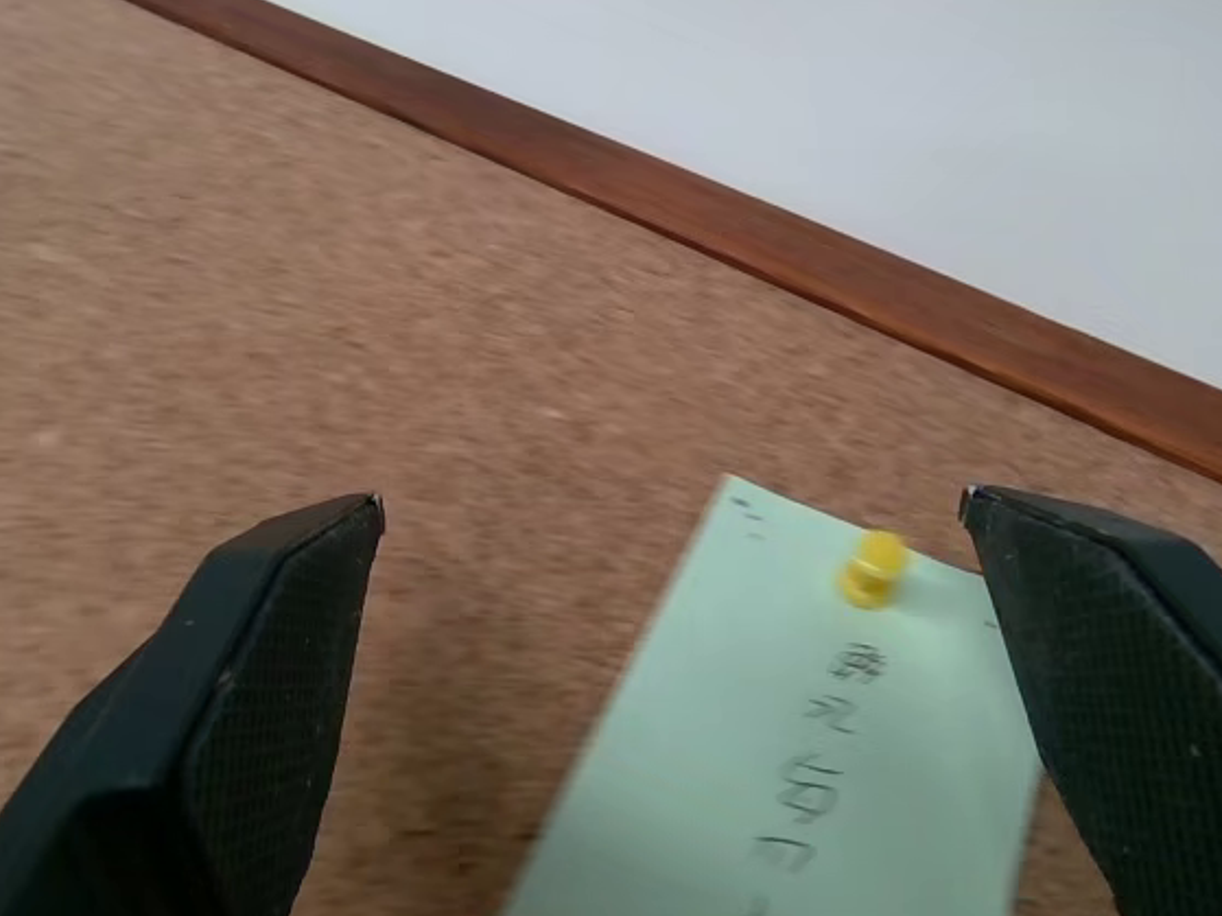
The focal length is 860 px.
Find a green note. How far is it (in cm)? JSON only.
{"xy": [818, 781], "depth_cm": 10.3}
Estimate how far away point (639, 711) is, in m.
0.108
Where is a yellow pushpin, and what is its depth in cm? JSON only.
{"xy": [873, 569], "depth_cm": 11.1}
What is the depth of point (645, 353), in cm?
14.4
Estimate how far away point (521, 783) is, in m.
0.103
